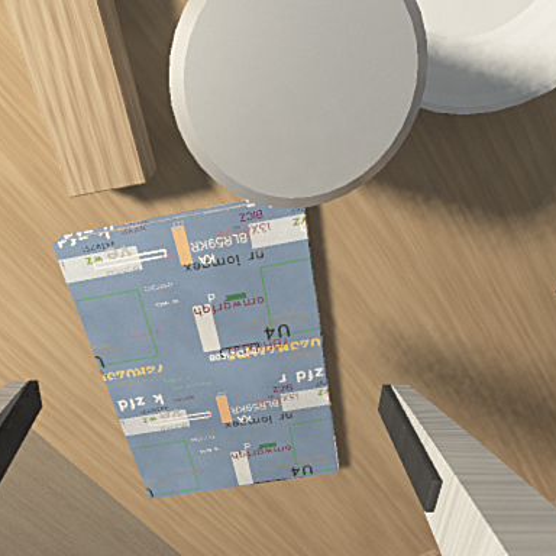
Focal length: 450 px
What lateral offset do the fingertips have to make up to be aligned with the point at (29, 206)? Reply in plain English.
Just about 10.4 cm to the left.
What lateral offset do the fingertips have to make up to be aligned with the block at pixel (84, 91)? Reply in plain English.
Just about 5.6 cm to the left.
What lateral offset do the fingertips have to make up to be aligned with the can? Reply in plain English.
Just about 2.2 cm to the right.
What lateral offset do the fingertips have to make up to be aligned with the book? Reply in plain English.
Just about 0.6 cm to the left.
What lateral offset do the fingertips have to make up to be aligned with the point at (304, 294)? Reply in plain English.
Just about 5.0 cm to the right.
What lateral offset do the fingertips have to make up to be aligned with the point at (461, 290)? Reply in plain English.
Just about 14.7 cm to the right.
